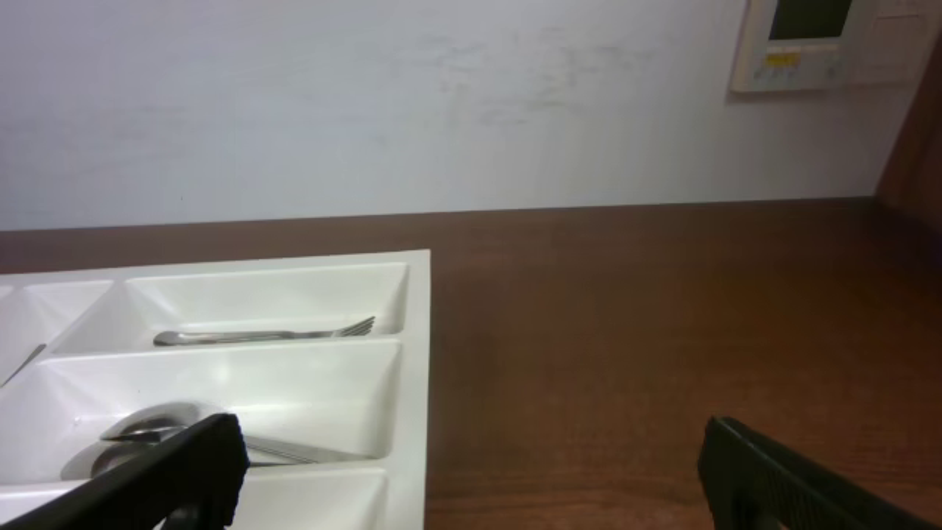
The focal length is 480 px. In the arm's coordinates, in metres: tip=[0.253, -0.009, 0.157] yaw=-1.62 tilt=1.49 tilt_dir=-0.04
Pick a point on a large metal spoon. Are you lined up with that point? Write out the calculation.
Large metal spoon: at (158, 421)
Where the gripper would land if lowered vertically: below the picture
Error right in the picture: about -0.209 m
Error up in the picture: about 0.153 m
Picture right, in the arm's axes = (cos(yaw), sin(yaw)) = (cos(-1.62), sin(-1.62)) = (-0.049, -0.999)
Picture up, in the arm's axes = (-sin(yaw), cos(yaw)) = (0.999, -0.049)
Move = error right * picture right + error up * picture up = -0.209 * (-0.049, -0.999) + 0.153 * (0.999, -0.049) = (0.163, 0.201) m
New position = tip + move = (0.253, -0.009) + (0.163, 0.201) = (0.416, 0.192) m
Length of the move = sqrt(0.163^2 + 0.201^2) = 0.259 m
Lined up (within 0.02 m)? 0.259 >= 0.02, so no
